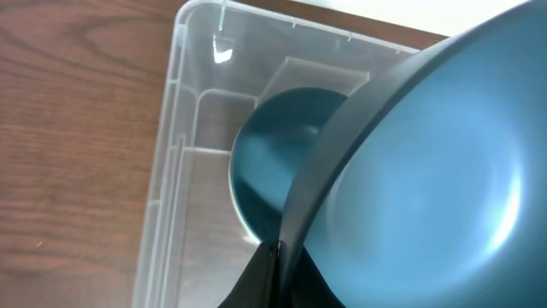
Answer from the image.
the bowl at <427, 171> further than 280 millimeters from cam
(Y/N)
N
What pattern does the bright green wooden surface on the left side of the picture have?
The wooden surface on the left is brown rather than bright green, and it shows a wood grain pattern.
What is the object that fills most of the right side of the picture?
It is a blue bowl.
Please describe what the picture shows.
A blue bowl is seen close up at the black tips of a gripper, above a clear plastic container that holds another blue rounded item and rests on a brown wooden surface.
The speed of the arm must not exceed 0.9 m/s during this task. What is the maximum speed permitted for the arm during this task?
The maximum permitted speed of the arm is 0.9 m/s.
